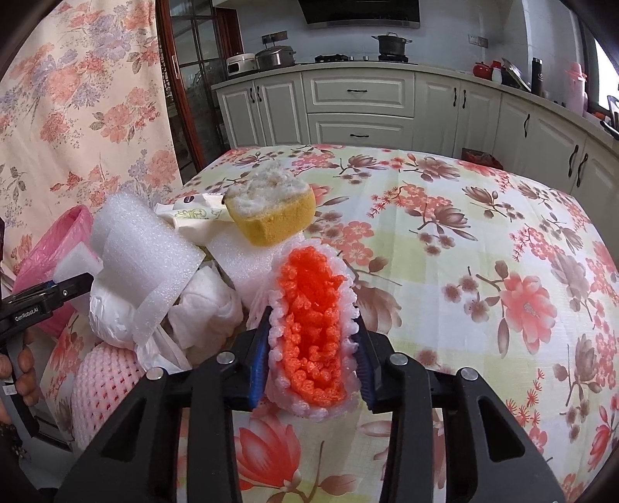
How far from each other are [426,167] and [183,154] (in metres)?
2.167

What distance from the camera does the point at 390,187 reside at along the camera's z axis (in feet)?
0.968

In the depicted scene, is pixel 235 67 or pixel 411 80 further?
pixel 235 67

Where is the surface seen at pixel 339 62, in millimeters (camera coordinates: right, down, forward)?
(177, -1223, 1133)

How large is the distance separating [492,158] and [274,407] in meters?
1.678

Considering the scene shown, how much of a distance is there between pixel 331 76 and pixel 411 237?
5.012ft

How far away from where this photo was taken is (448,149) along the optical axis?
129.9 centimetres

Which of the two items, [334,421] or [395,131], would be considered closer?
[334,421]

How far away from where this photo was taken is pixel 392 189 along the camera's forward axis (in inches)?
11.53

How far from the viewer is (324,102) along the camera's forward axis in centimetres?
138.9

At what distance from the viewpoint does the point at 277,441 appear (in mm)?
116

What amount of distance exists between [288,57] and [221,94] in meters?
0.618

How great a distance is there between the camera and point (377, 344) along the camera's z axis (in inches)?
3.43

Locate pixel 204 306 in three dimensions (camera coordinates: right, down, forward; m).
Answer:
(-0.072, 0.035, 0.148)

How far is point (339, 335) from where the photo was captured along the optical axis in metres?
0.097

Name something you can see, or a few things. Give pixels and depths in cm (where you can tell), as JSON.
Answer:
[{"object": "orange-and-pink foam fruit net", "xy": [313, 333]}, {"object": "floral table", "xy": [484, 240], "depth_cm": 21.1}, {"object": "yellow sponge", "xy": [271, 217], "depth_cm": 15.0}]

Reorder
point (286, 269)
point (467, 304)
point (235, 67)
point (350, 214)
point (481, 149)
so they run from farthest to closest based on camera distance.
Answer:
point (235, 67) > point (481, 149) > point (350, 214) > point (467, 304) > point (286, 269)

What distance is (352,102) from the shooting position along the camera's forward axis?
1.329 m
